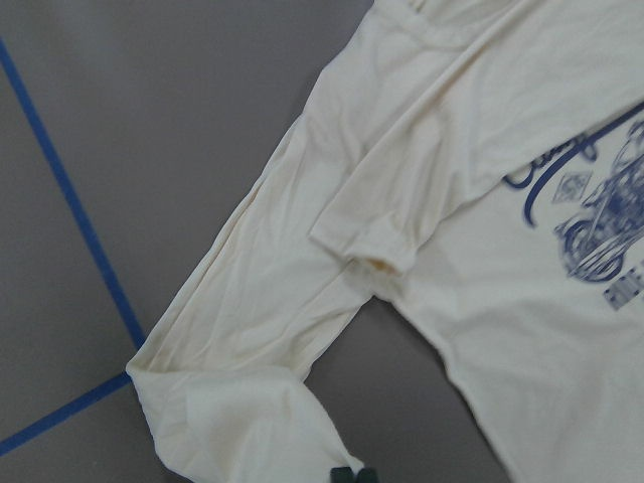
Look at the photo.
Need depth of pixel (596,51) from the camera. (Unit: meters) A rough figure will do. about 0.37 m
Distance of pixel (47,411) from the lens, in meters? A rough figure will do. about 0.34 m
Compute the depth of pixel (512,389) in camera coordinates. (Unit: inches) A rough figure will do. about 13 in
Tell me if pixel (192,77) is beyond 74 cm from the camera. no
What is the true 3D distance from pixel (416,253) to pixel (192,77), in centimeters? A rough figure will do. about 23 cm
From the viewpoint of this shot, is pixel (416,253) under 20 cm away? no
